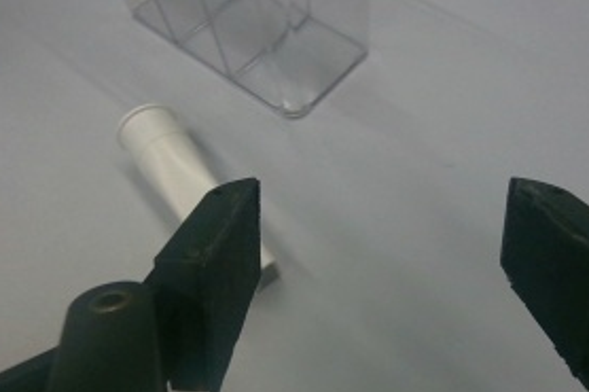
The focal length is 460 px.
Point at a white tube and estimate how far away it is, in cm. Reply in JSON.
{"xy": [151, 136], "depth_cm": 18.1}
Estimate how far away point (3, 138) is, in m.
0.22
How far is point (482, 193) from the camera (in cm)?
19.1
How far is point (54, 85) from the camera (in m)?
0.23
